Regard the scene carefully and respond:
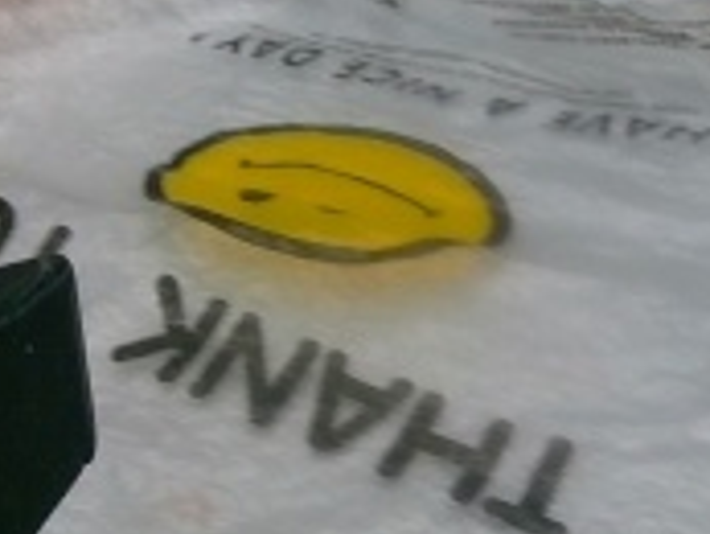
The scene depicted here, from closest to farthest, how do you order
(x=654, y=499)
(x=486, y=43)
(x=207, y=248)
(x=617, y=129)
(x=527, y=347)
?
1. (x=654, y=499)
2. (x=527, y=347)
3. (x=207, y=248)
4. (x=617, y=129)
5. (x=486, y=43)

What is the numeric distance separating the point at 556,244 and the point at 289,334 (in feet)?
0.273

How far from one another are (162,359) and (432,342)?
7.0 centimetres

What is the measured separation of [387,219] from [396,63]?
99mm

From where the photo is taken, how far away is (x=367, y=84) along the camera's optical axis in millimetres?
339

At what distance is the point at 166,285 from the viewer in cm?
25.9

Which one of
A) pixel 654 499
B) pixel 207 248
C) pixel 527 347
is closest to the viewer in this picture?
pixel 654 499

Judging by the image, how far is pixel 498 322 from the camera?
23.9cm

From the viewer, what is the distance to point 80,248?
0.904 feet

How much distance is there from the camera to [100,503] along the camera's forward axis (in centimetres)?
20.7

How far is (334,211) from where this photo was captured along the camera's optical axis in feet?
0.915

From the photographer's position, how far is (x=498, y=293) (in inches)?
9.74

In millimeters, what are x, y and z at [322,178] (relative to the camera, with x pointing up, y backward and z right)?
(29, -294, -10)

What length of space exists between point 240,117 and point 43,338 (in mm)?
257

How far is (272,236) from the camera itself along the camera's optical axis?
0.889ft

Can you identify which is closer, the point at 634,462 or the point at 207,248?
the point at 634,462

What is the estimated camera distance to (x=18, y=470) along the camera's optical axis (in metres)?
0.075

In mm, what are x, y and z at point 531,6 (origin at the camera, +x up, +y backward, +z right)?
(111, -373, 75)

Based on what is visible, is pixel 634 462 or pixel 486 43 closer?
pixel 634 462

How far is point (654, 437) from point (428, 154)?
0.431 feet

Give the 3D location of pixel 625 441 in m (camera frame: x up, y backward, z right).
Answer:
(-0.041, -0.207, 0.064)

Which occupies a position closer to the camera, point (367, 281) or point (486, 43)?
point (367, 281)

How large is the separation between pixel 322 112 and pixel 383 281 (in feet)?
0.316
